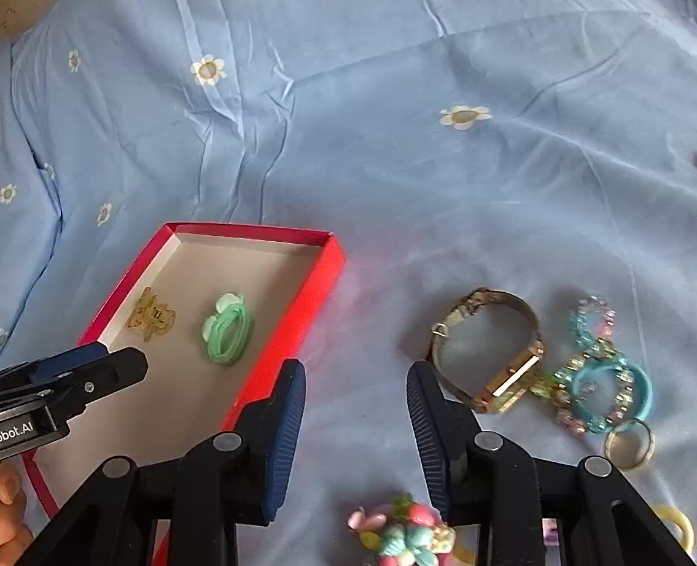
- closer one (point 92,81, point 457,34): point 457,34
- closer one (point 191,428, point 192,234): point 191,428
- closer one (point 206,51, point 369,283): point 369,283
- camera depth of point 72,102: 50 cm
- spatial distance point 457,34 to point 191,428: 42 cm
- point-to-point distance point 192,234–point 92,81: 42 cm
